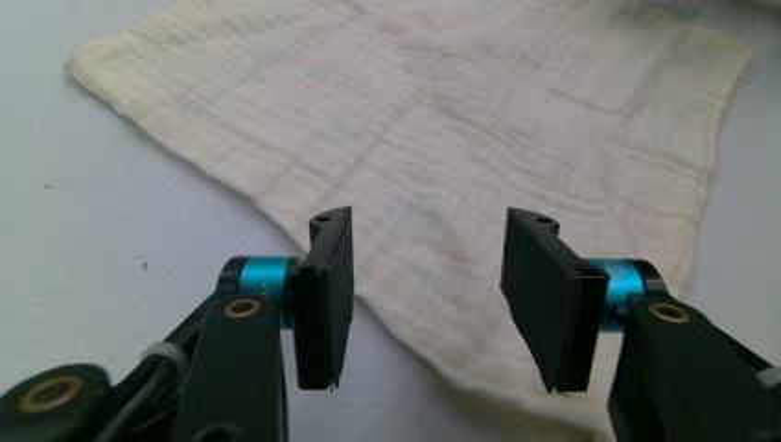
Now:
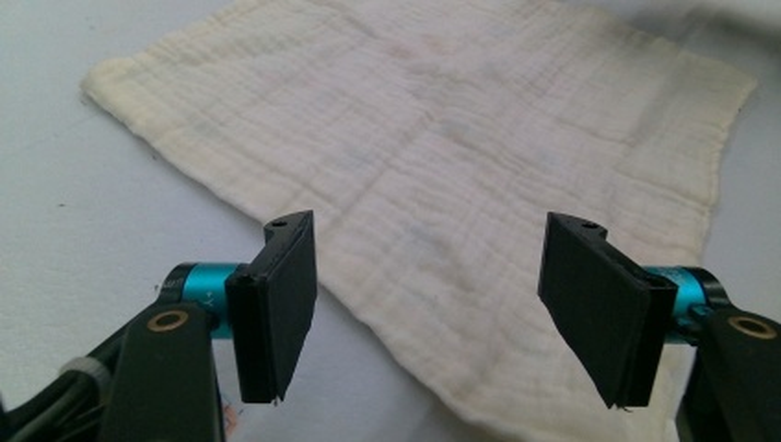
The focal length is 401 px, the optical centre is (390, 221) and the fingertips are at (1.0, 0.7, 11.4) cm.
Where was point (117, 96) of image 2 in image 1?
[101, 77]
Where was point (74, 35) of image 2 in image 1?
[56, 17]
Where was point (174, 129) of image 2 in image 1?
[160, 109]
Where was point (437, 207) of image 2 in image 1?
[430, 179]
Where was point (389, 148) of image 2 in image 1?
[380, 123]
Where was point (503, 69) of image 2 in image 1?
[496, 42]
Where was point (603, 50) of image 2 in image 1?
[598, 22]
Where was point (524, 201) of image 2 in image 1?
[518, 172]
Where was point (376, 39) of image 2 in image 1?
[366, 16]
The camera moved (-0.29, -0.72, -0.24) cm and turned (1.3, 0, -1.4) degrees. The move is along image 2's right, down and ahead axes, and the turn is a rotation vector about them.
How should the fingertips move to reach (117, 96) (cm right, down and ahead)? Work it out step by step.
Match in image 1: (101, 77)
Lens distortion: small
Corrected for the turn = (101, 77) rotated by (-1.3, 0, 1.4) degrees = (107, 80)
Parallax in y = 80 - 96 = -16 px
Pixels from centre = 80 - 221 = -141 px
Depth = (focal length * move down - pixels from centre * move ahead) / parallax = (401 * (-0.72) - (-141) * (-0.24)) / (-16) = (-288.72 - 33.84) / (-16) = -322.56 / (-16) = 20.2 cm
Right of the camera ≈ -13.9 cm
Down from the camera ≈ -6.4 cm
Offset = (right, down, depth) - fingertips = (-13.9, -6.4, 20.2) - (1.0, 0.7, 11.4) = (-14.9, -7.1, 8.8) cm
Between the fingers? no
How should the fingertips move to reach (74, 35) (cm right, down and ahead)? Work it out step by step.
Match in image 1: (56, 17)
Lens distortion: small
Corrected for the turn = (56, 17) rotated by (-1.3, 0, 1.4) degrees = (65, 20)
Parallax in y = 20 - 35 = -15 px
Pixels from centre = 20 - 221 = -201 px
Depth = (focal length * move down - pixels from centre * move ahead) / parallax = (401 * (-0.72) - (-201) * (-0.24)) / (-15) = (-288.72 - 48.24) / (-15) = -336.96 / (-15) = 22.5 cm
Right of the camera ≈ -17.9 cm
Down from the camera ≈ -10.5 cm
Offset = (right, down, depth) - fingertips = (-17.9, -10.5, 22.5) - (1.0, 0.7, 11.4) = (-18.9, -11.2, 11.1) cm
Between the fingers? no
